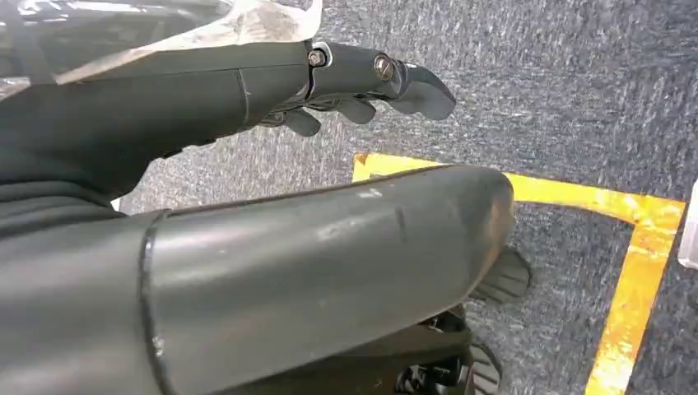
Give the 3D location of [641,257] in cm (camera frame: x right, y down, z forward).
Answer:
(39.8, 8.1, 48.4)

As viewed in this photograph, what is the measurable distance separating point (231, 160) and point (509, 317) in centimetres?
74.3

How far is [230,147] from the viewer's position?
0.938m

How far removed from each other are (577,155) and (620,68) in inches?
5.36

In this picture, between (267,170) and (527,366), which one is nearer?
(527,366)

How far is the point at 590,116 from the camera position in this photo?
20.63 inches

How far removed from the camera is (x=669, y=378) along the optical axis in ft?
1.529

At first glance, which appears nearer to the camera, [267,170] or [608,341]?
[608,341]

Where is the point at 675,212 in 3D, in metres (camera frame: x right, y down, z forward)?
(0.429, 0.018, 0.467)

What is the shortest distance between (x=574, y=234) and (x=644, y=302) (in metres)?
0.123

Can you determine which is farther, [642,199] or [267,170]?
[267,170]

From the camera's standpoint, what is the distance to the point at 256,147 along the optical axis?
0.888m

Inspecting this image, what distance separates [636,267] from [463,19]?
1.594ft

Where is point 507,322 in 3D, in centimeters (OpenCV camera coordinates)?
(24.8, 20.2, 57.2)

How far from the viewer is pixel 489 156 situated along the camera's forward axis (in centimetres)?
59.9

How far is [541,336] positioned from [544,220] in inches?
7.18

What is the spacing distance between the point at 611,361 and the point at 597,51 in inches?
17.92

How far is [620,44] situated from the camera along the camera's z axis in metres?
0.509

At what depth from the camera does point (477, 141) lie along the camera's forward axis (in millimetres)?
611

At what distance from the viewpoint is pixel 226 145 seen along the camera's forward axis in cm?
94.7

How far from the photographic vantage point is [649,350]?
1.565ft
